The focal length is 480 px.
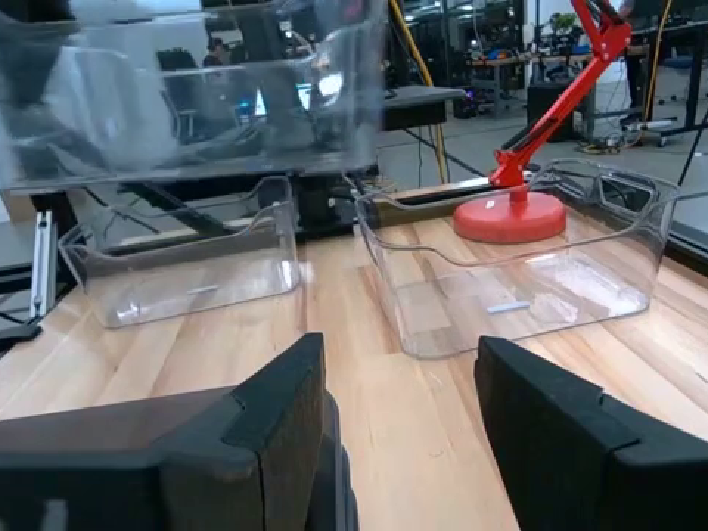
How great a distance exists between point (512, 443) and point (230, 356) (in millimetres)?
395

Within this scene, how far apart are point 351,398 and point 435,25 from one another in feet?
15.806

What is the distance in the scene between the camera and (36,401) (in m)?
0.423

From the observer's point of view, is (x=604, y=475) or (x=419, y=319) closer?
(x=604, y=475)

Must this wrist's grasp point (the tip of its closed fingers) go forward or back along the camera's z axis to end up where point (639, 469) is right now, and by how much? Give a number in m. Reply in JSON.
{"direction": "back", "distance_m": 0.055}

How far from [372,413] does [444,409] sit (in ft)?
0.170

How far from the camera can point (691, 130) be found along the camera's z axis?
3738 mm

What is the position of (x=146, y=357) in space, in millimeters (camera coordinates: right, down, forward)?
(-202, 90, 470)

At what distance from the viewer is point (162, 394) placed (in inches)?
16.03

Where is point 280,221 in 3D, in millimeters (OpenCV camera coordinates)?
(-84, -50, 558)

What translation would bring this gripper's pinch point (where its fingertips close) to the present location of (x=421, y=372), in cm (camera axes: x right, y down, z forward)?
(4.1, 6.7, 27.3)

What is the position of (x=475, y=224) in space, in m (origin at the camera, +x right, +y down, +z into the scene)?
(0.156, -0.052, 0.613)

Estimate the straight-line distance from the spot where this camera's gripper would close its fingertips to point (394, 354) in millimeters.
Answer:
309

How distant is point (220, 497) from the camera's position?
0.147 ft

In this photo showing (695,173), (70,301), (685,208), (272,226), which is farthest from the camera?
(695,173)

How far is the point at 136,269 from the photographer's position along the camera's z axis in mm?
538

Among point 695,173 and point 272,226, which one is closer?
point 272,226

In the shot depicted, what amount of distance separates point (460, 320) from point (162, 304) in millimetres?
351

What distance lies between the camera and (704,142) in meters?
3.779

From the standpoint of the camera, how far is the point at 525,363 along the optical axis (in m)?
0.087

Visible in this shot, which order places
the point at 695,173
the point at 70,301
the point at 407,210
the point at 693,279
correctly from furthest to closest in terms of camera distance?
the point at 695,173 → the point at 407,210 → the point at 70,301 → the point at 693,279

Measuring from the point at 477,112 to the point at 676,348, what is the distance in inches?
188.65

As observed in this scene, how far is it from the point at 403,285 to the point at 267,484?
0.307 meters

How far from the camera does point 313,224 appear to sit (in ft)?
2.363

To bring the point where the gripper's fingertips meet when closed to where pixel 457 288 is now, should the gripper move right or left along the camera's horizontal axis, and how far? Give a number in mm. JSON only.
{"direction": "right", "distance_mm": 68}

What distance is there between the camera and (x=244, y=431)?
0.204ft

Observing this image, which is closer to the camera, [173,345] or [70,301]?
[173,345]
